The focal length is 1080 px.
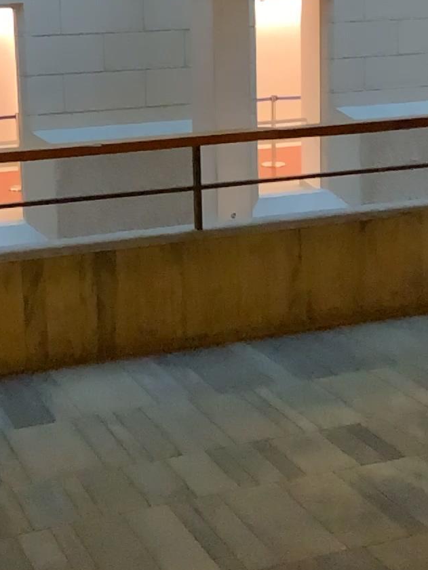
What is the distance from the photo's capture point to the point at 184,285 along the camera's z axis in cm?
481

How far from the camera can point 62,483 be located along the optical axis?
3.52m

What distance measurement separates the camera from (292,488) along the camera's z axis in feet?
11.4

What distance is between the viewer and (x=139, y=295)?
4728 millimetres

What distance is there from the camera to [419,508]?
333cm
